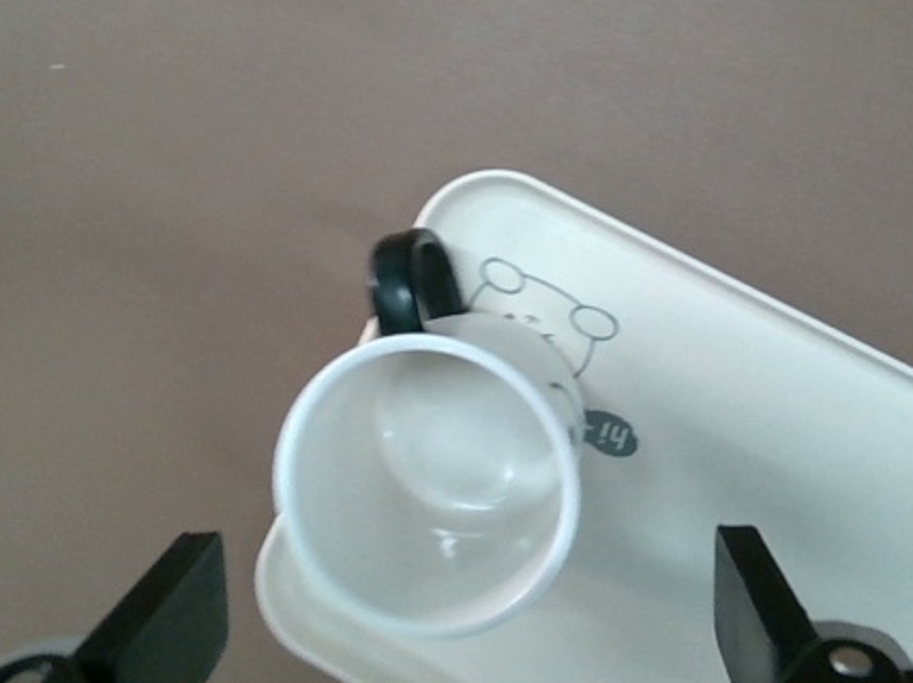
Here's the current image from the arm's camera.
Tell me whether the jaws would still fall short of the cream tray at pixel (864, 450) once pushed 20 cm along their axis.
No.
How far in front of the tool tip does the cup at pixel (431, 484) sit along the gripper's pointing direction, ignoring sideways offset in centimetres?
That'd be 17.5 cm.
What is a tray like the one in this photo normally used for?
Carrying or serving food and drinks.
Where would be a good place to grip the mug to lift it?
By its handle.
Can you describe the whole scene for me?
A white mug with a black handle is on one end of a cream tray, which rests on a plain brown surface. The tray has a simple cartoon animal outline and a dark speech bubble printed on it. Two black gripper fingers reach in from the bottom corners of the view.
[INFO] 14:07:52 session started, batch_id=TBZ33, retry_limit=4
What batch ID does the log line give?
TBZ33
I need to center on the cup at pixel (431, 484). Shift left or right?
left
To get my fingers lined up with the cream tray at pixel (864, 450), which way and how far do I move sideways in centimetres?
14.1 cm right.
